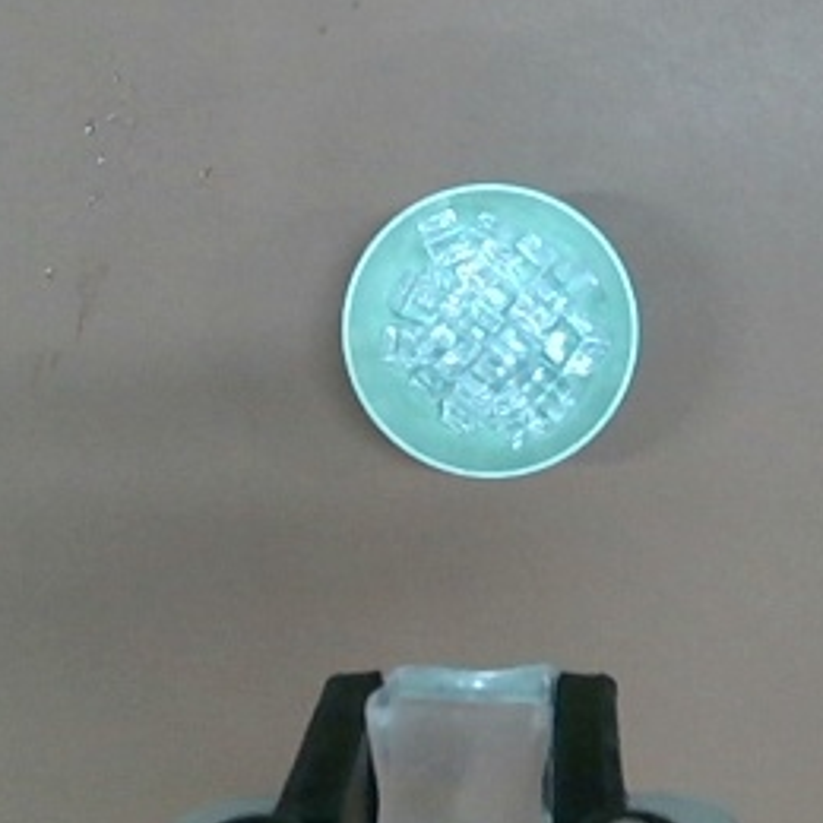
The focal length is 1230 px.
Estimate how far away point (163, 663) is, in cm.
62.6
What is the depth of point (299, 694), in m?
0.627
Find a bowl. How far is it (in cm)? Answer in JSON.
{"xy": [489, 299], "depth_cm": 58.3}
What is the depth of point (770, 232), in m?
0.602
